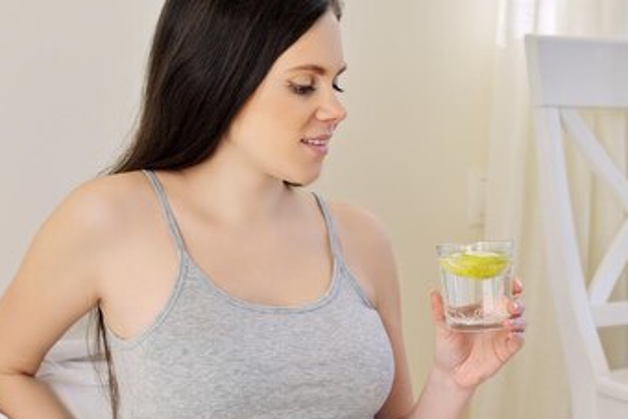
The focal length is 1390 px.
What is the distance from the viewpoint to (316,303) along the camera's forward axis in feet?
5.15

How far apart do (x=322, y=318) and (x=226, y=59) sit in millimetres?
307

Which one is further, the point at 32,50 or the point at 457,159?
the point at 457,159

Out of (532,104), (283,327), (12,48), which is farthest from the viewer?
(532,104)

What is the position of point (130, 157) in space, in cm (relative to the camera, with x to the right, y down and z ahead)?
(-22, -6, 165)

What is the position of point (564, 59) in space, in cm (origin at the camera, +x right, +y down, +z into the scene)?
(40, -24, 224)

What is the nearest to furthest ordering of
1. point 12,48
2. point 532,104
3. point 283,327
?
point 283,327 → point 12,48 → point 532,104

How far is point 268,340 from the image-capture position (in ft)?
4.94

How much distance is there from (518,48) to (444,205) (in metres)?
0.30

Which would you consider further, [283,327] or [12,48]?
[12,48]

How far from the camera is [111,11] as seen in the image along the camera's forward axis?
6.50ft

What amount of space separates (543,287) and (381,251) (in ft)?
2.44

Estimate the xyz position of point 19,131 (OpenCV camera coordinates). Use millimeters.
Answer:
(-399, -105, 1906)

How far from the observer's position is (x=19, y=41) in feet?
6.23

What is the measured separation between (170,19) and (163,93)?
8cm

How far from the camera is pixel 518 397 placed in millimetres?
2432

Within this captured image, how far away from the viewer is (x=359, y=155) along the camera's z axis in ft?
7.55

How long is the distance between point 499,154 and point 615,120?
0.71ft

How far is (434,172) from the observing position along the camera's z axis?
2395 mm

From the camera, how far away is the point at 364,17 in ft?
7.52

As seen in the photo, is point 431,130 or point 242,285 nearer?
point 242,285

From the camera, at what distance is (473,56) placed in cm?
243

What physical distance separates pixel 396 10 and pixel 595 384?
27.7 inches
